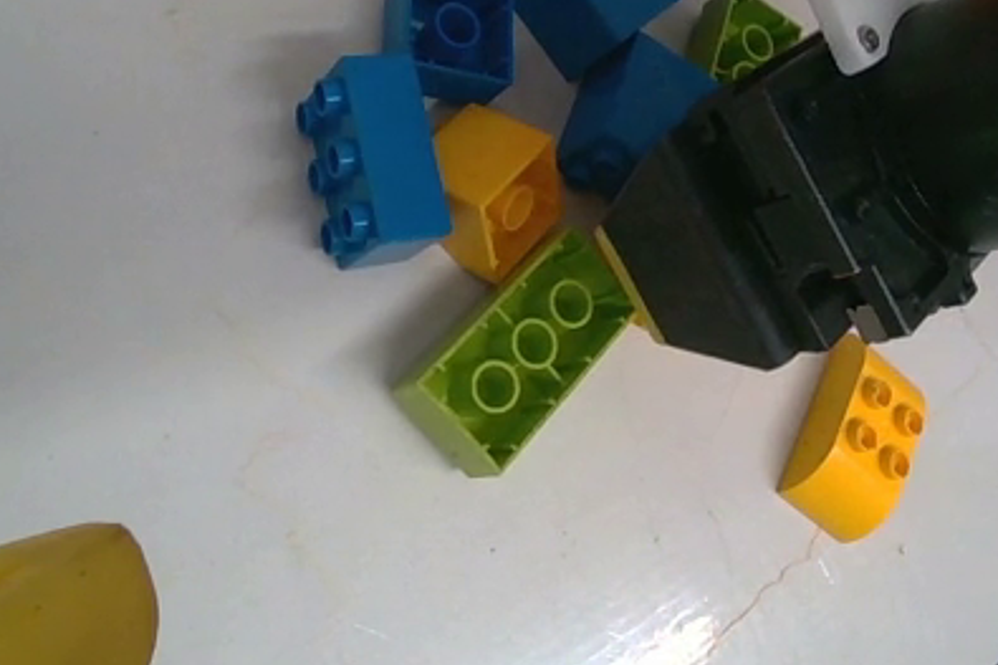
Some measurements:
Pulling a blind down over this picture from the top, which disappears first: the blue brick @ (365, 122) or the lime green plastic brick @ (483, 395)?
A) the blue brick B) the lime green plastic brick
A
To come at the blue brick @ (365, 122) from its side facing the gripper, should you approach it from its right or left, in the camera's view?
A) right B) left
A
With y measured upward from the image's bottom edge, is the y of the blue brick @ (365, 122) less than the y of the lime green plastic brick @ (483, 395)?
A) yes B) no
B
